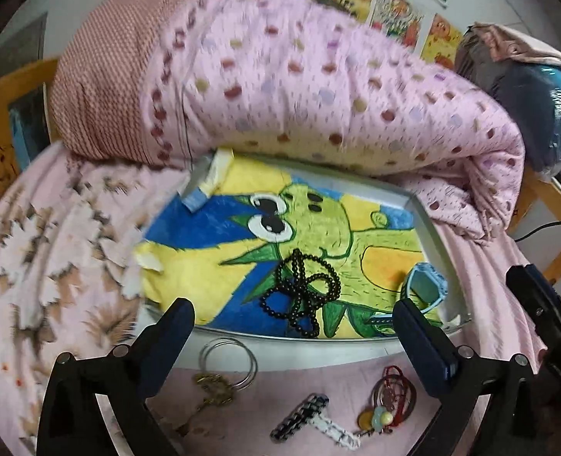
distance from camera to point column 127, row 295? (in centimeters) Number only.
18.6
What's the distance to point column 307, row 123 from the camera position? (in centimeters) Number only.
26.0
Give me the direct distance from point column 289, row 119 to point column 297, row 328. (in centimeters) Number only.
22.6
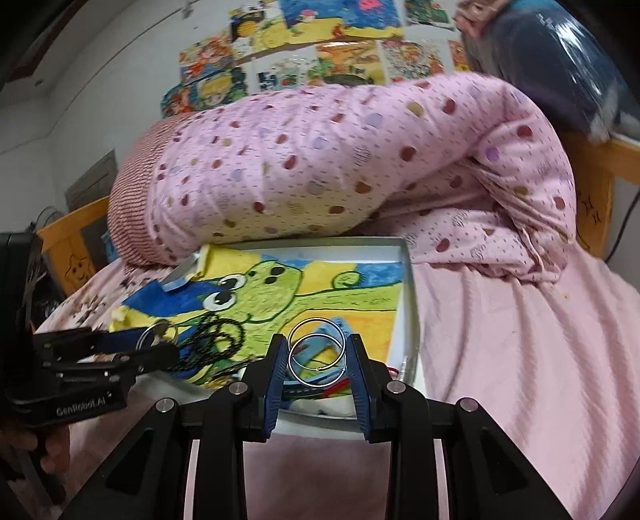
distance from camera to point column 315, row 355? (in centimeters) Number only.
20.6
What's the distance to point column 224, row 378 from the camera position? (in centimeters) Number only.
20.5
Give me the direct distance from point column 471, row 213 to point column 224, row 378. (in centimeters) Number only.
34.5
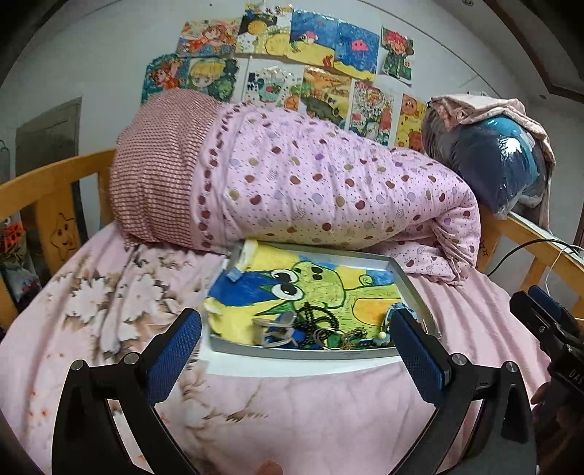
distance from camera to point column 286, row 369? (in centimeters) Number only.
25.4
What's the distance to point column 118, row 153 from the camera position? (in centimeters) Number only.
36.0
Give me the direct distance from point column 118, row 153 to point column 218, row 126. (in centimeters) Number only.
24.7
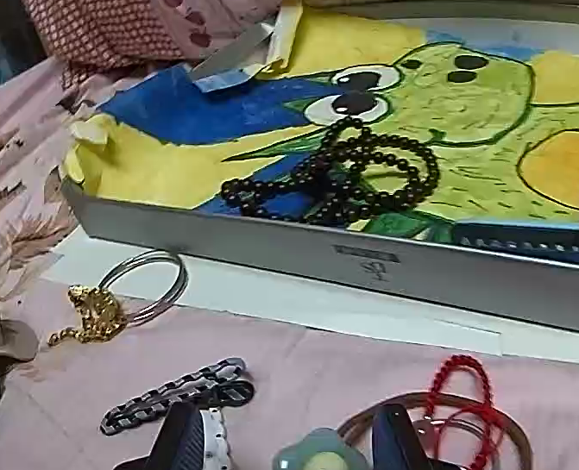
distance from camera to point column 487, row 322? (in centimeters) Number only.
16.6
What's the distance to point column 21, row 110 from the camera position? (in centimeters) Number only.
52.1
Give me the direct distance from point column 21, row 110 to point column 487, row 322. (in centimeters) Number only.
53.3
